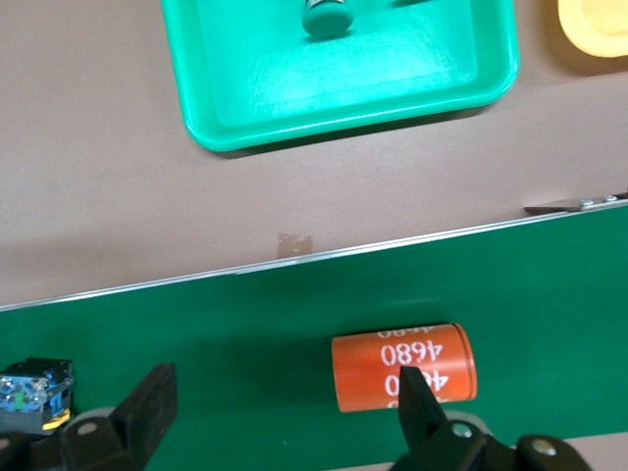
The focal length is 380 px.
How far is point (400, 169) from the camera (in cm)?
30.8
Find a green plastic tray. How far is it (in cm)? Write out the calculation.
Location: (258, 82)
Opposite edges: (176, 75), (515, 75)
Apparent size = 515 − 176 = 339 px
Real size ≈ 25.2 cm
Distance from the camera = focal length × real size ÷ apparent size = 380 × 25.2 ÷ 339 = 28.2 cm
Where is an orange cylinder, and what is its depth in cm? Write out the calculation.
Location: (369, 360)
Opposite edges: (333, 374), (473, 360)
Apparent size = √((473 − 333)² + (374 − 360)²) = 141 px
Real size ≈ 8.1 cm
Distance from the camera = focal length × real size ÷ apparent size = 380 × 8.1 ÷ 141 = 21.8 cm
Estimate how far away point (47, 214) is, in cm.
33.0
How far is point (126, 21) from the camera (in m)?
0.31
